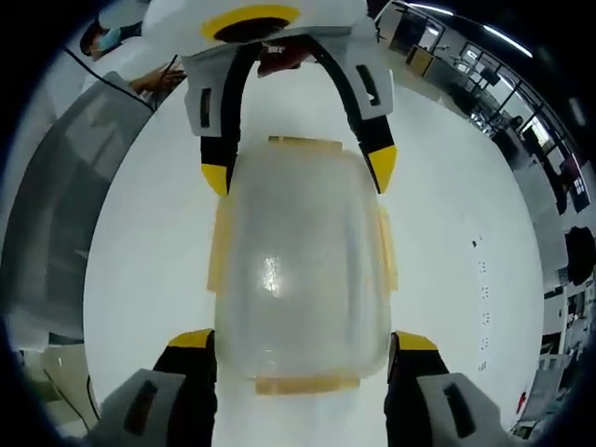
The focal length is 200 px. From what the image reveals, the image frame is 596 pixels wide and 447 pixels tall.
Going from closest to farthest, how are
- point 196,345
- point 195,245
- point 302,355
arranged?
point 196,345 → point 302,355 → point 195,245

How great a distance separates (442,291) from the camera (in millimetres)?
195

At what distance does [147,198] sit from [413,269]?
33.5cm

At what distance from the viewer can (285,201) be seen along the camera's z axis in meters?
0.151

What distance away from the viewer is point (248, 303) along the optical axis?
132mm

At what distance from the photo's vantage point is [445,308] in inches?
7.38

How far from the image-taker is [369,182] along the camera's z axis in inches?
6.30

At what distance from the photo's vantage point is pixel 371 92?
0.079 m

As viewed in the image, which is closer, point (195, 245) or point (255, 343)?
point (255, 343)

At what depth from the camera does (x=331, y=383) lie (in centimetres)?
11.7

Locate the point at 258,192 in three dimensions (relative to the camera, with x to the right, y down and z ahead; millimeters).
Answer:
(-32, -36, 149)

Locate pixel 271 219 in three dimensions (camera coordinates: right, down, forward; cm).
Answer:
(-2.1, -1.5, 14.8)

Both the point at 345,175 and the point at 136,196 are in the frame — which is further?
the point at 136,196

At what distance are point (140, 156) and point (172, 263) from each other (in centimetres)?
19.5

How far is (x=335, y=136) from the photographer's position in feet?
0.832

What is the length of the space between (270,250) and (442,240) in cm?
23.2

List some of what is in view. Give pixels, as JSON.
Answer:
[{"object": "grey panel", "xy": [51, 223]}]

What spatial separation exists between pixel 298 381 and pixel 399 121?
1.432 ft
